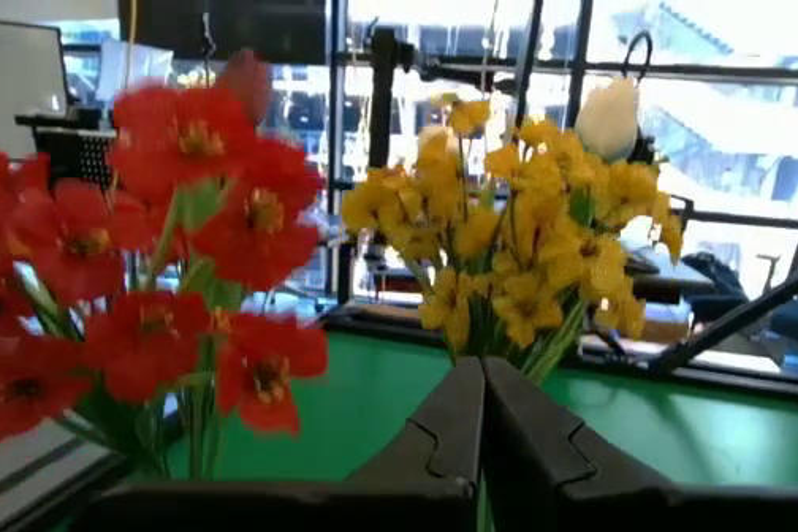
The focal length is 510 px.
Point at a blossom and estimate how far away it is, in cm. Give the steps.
Pixel: (143, 334)
Edges: (104, 368), (202, 302)
Span in pixels = sqrt((202 - 104)**2 + (368 - 302)**2) = 118 px
True span ~ 3.9 cm
Distance from the camera = focal length * true span / span in pixels = 510 * 3.9 / 118 = 16.9 cm
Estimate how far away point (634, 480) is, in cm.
5.8
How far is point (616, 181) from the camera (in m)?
0.259
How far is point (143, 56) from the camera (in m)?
3.296
